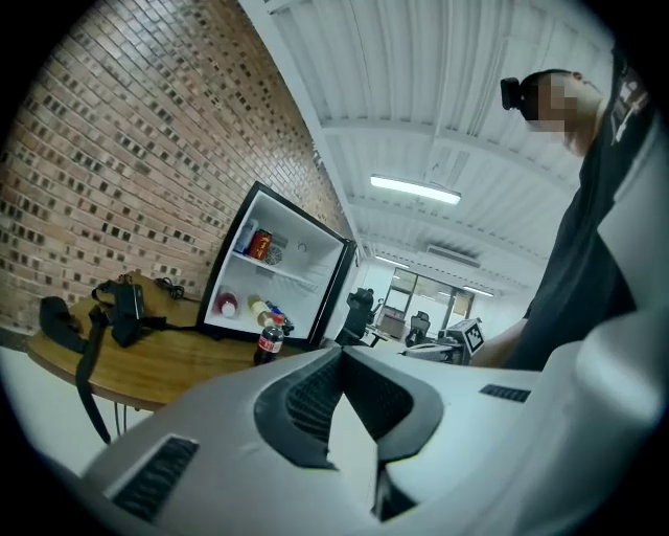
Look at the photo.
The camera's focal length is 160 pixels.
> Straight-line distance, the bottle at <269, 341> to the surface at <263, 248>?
roughly 37 cm
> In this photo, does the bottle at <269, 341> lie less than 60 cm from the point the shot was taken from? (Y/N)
Y
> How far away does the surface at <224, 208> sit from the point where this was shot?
roughly 110 cm
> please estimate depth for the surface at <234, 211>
roughly 120 cm
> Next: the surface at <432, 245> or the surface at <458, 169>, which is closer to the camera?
the surface at <458, 169>
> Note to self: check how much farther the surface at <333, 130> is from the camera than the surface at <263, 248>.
roughly 117 cm
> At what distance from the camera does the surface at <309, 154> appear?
roughly 176 cm
